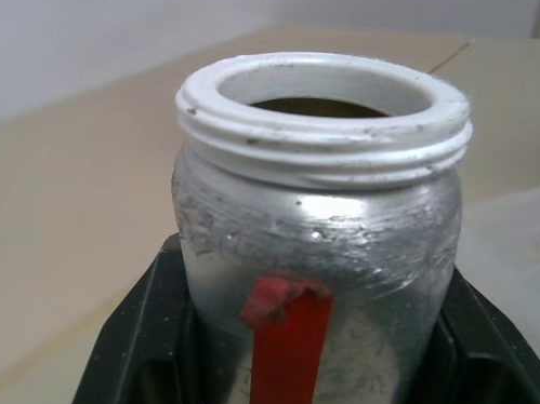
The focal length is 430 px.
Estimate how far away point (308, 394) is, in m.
0.06
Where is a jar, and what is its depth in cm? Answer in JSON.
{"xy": [316, 183], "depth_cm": 5.3}
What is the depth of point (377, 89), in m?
0.07
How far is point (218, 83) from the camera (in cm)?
6.3
